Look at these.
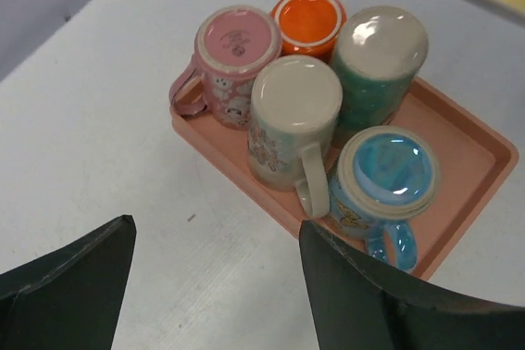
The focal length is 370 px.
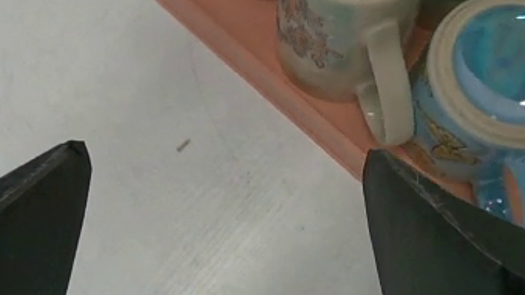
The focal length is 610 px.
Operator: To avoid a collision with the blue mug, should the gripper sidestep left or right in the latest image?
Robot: Left
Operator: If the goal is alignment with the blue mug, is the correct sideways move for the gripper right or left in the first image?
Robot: Right
